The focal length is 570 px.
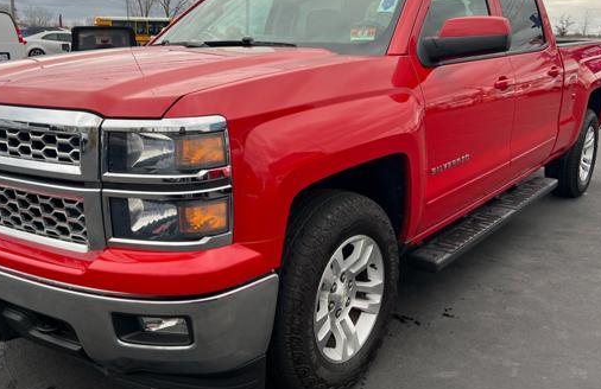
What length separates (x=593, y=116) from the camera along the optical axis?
554 centimetres

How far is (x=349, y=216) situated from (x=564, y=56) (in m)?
3.13

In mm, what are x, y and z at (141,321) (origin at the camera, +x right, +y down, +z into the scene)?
(-517, 416, 1849)

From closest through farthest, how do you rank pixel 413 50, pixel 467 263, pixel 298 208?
pixel 298 208 → pixel 413 50 → pixel 467 263

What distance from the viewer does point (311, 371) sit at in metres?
2.24

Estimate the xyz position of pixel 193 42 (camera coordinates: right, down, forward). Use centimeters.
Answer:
(-62, -89, 326)

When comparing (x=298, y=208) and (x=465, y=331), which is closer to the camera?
(x=298, y=208)

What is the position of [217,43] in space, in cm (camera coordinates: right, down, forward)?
(-44, -82, 303)

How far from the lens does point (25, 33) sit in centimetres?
2776

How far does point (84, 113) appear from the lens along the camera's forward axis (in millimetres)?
1724

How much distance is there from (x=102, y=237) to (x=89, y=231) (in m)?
0.05

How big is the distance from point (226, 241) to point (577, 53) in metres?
4.09

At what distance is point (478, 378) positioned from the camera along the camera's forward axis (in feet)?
8.63

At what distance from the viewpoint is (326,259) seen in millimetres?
2174

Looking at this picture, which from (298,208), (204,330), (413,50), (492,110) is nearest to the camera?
(204,330)

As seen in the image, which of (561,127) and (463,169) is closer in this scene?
(463,169)

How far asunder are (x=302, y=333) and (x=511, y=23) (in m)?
2.78

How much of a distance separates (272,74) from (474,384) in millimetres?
1634

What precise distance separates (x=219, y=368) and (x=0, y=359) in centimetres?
142

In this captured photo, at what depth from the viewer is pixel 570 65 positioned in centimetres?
460

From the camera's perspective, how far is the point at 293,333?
210 cm

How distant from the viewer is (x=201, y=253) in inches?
69.1

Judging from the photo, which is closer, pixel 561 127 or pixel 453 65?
pixel 453 65
